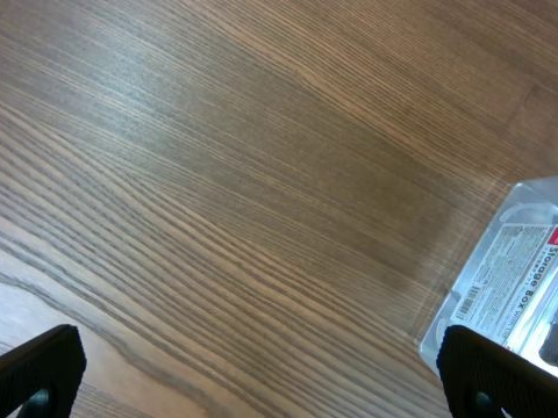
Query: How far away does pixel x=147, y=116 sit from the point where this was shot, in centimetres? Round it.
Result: The distance between the lens and pixel x=147, y=116 is 27 centimeters.
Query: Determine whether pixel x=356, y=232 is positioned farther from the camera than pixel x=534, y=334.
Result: Yes.
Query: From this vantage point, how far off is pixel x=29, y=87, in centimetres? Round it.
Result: Looking through the camera, pixel x=29, y=87 is about 26 centimeters away.
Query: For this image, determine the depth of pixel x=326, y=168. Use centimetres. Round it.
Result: From the lens, pixel x=326, y=168 is about 29 centimeters away.
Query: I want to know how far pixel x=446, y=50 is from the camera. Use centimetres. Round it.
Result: Along the camera's viewing axis, pixel x=446, y=50 is 29 centimeters out.
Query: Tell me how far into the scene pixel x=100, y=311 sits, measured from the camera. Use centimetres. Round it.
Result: The scene depth at pixel x=100, y=311 is 27 centimeters.
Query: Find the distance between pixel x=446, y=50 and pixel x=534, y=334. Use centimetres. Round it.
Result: The Euclidean distance from pixel x=446, y=50 to pixel x=534, y=334 measures 21 centimeters.
